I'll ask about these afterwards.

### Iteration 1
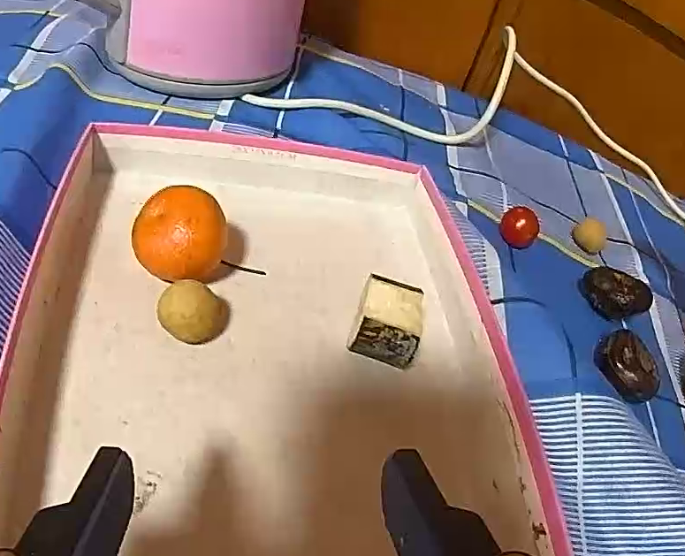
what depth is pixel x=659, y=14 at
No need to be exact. 45 centimetres
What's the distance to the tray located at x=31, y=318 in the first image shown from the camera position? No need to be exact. 17 centimetres

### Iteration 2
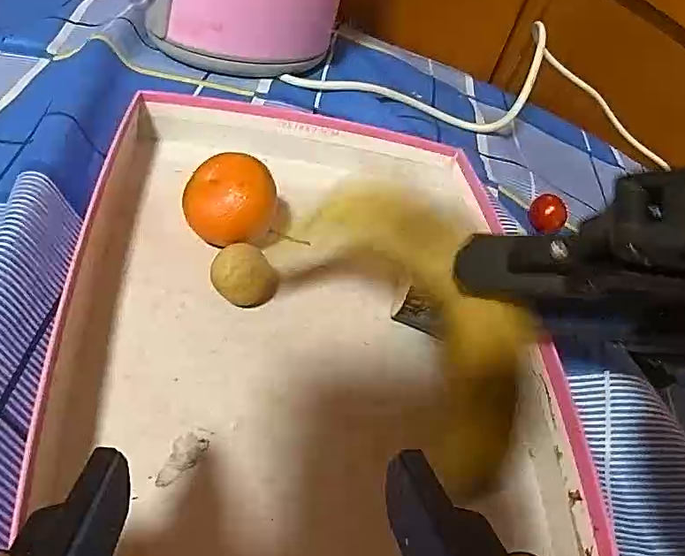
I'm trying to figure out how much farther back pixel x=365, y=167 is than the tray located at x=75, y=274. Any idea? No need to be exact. 14 centimetres
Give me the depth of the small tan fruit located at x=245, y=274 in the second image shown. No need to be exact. 21 centimetres
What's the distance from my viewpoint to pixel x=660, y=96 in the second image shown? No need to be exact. 51 centimetres
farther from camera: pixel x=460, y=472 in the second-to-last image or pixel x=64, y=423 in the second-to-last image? pixel x=460, y=472 in the second-to-last image
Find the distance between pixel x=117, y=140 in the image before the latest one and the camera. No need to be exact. 26 centimetres
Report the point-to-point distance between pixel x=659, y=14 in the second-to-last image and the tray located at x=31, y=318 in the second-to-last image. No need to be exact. 60 centimetres
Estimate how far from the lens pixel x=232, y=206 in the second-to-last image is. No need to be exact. 28 centimetres
